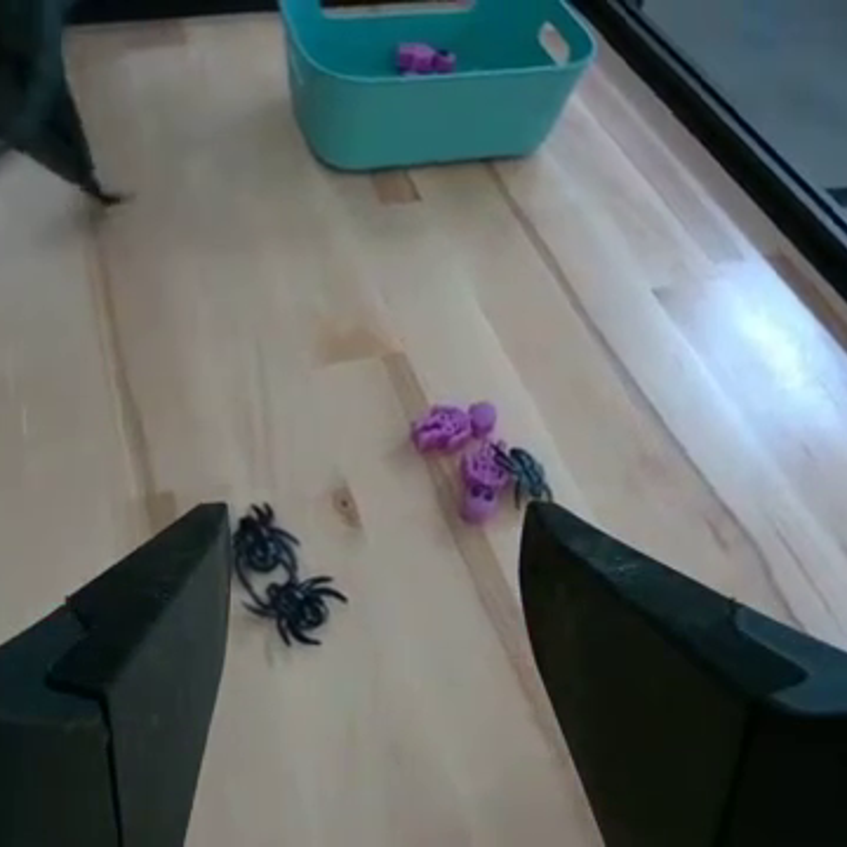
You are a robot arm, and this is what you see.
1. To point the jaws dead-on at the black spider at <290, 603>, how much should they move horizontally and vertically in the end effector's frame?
2 cm left, then 9 cm down
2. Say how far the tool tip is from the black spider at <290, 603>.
roughly 16 cm
